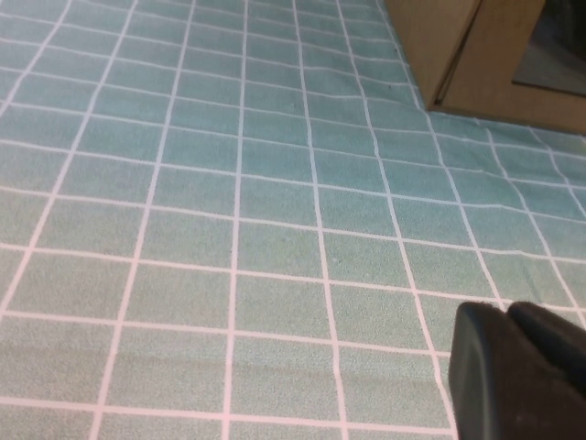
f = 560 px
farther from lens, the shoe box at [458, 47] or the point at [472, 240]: the shoe box at [458, 47]
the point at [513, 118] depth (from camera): 44.9 cm
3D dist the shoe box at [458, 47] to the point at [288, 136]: 14.2 cm
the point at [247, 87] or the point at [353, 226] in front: the point at [353, 226]
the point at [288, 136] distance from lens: 37.6 cm
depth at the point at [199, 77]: 40.9 cm
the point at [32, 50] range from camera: 39.1 cm
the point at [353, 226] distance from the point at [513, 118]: 21.0 cm
